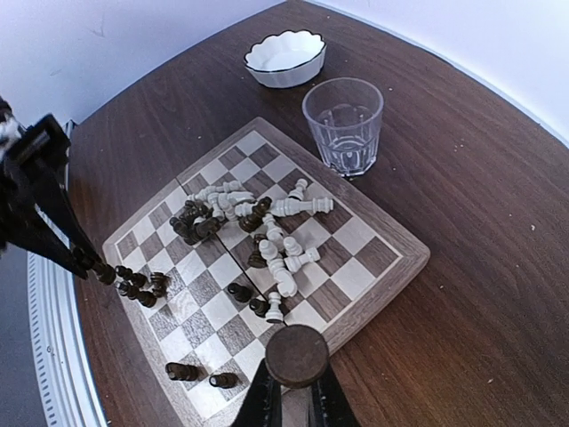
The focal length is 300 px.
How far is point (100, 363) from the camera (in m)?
0.297
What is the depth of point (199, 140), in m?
0.450
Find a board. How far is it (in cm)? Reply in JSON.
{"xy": [198, 326], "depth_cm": 27.4}
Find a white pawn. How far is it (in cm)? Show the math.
Location: (295, 262)
Opposite edges: (287, 267), (318, 251)
Apparent size = √((318 - 287)² + (267 - 251)²) = 35 px
Real size ≈ 3.1 cm
Depth = focal length · real size / apparent size = 300 · 3.1 / 35 = 26.6 cm
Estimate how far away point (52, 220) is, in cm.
15.5
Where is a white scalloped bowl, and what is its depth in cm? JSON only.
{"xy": [285, 60], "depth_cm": 49.8}
